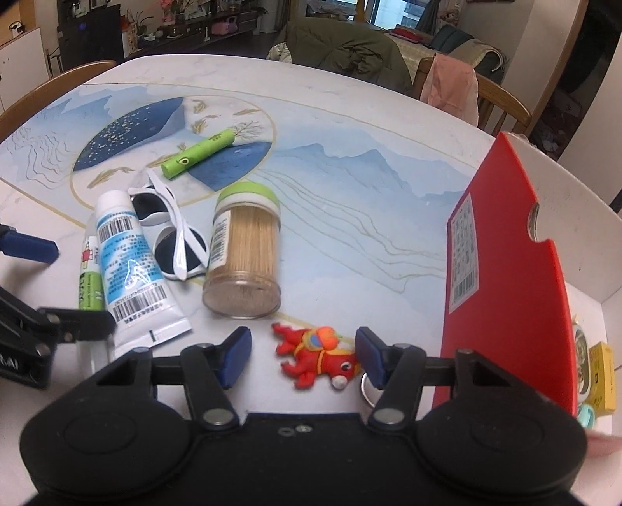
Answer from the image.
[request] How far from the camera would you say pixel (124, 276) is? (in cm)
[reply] 16.1 centimeters
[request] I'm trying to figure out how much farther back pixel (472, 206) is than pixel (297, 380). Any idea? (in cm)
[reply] 4.3 centimeters
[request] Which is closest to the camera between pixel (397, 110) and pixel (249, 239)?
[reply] pixel (249, 239)
